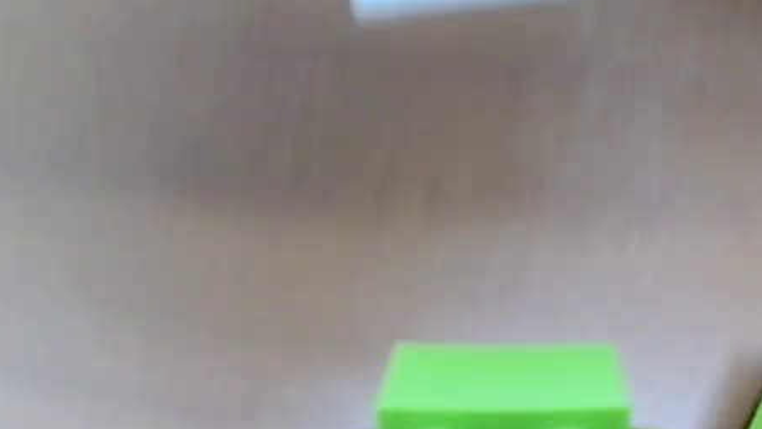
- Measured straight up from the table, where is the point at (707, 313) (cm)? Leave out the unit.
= 0.0
